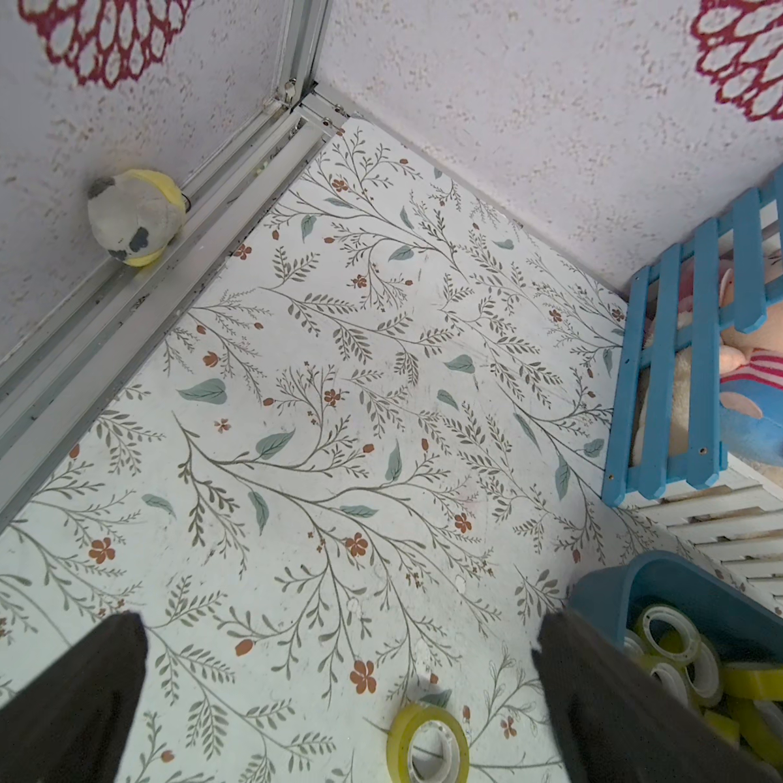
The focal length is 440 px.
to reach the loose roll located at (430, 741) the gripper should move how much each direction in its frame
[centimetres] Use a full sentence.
The fingertips will meet the loose roll located at (430, 741) after a gripper-frame move of 4.9 cm to the right, 22.4 cm down and 9.0 cm forward.
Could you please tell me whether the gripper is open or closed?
The gripper is open.
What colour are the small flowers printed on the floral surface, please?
Reddish brown
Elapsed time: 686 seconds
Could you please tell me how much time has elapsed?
686 seconds
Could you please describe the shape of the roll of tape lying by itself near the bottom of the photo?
It is ring-shaped, with a round hole through the middle.
